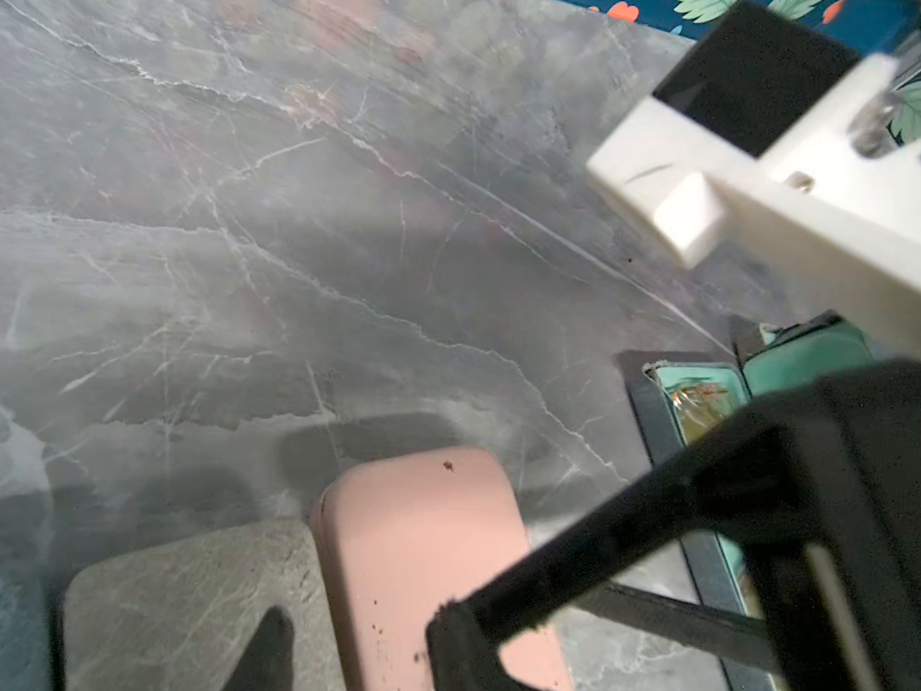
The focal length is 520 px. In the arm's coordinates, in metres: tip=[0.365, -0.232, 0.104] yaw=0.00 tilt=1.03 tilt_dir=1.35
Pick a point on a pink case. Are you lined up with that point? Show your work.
Pink case: at (417, 524)
Where the gripper would land if lowered vertically: (312, 634)
Error right in the image: about 0.033 m
Error up in the image: about 0.029 m
Image right, in the arm's axes = (cos(yaw), sin(yaw)) = (cos(0.00), sin(0.00)) = (1.000, 0.000)
Image up, in the arm's axes = (-sin(yaw), cos(yaw)) = (0.000, 1.000)
Move = error right * image right + error up * image up = 0.033 * (1.000, 0.000) + 0.029 * (0.000, 1.000) = (0.033, 0.029) m
New position = tip + move = (0.365, -0.232) + (0.033, 0.029) = (0.398, -0.203) m
Length of the move = sqrt(0.033^2 + 0.029^2) = 0.044 m
Lined up (within 0.02 m)? 0.044 >= 0.02, so no
